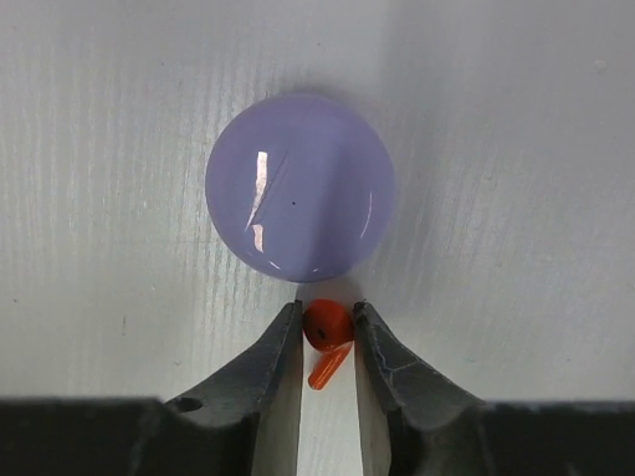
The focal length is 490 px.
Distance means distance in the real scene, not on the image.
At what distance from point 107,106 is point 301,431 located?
0.399ft

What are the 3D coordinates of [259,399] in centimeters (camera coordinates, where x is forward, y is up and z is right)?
(7.6, -2.6, -0.9)

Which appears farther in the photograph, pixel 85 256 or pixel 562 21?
pixel 85 256

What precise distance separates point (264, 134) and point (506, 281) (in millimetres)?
81

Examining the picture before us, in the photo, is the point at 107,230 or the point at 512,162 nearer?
the point at 512,162

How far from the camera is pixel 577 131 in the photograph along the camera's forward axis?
0.125m

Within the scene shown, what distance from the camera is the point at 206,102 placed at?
0.135 metres

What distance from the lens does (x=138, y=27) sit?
5.18 inches

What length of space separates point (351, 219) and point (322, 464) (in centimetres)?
10.1

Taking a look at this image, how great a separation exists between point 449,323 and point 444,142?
0.182 ft

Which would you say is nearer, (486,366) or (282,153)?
(282,153)

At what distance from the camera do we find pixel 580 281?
0.138 m

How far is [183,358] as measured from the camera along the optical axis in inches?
6.48

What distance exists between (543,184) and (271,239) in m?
0.075

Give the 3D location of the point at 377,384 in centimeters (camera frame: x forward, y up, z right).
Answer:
(8.5, -2.6, 1.1)

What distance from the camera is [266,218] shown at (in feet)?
0.404

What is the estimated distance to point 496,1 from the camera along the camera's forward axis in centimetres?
11.8

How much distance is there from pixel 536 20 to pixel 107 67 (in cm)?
11.3

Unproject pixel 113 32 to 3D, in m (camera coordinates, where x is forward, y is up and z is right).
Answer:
(0.133, 0.055, -0.054)

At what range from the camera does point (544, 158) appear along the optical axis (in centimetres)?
12.8

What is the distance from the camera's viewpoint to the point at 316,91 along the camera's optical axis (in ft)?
0.428
